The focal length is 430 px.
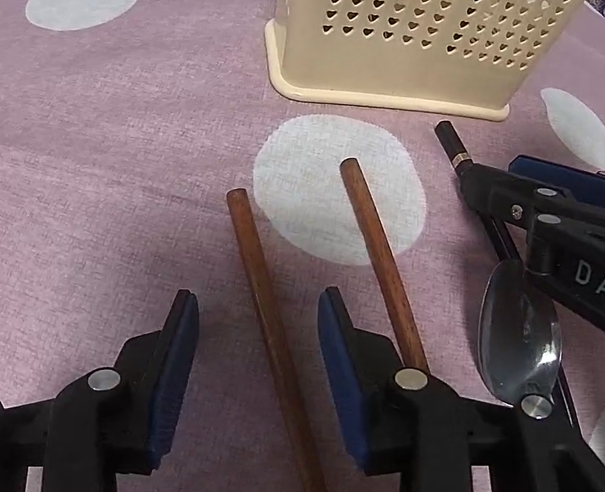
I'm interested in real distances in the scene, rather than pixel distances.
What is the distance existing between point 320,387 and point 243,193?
0.072m

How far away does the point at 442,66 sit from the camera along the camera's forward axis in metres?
0.172

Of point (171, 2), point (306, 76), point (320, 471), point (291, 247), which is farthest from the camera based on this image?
point (171, 2)

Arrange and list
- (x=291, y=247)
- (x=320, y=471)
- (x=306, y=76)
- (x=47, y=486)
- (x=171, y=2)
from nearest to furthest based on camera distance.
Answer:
(x=47, y=486) → (x=320, y=471) → (x=291, y=247) → (x=306, y=76) → (x=171, y=2)

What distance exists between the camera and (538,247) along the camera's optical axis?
103mm

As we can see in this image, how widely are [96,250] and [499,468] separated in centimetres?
13.1

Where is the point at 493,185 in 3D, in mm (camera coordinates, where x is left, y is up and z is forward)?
(-73, 21, 149)

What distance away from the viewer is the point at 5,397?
0.102 meters

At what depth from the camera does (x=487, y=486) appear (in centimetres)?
12.2

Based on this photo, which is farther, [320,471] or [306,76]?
[306,76]

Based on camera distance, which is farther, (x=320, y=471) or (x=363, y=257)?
(x=363, y=257)

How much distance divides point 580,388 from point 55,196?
22.1cm

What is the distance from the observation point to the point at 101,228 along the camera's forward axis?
134 millimetres

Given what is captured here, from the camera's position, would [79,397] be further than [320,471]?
No

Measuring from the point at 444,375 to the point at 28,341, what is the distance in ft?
0.448

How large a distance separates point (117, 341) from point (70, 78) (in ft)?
0.400

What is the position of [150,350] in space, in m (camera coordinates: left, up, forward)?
(0.033, -0.024, 0.090)

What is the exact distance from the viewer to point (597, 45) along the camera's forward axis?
313 mm

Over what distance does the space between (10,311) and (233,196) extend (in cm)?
8.8

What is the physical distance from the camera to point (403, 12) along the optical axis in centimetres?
14.5

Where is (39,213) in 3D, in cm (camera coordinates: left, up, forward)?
(9.3, 0.9, 13.1)

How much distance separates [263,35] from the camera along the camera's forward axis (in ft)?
0.649

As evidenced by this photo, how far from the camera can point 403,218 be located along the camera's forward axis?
162 millimetres
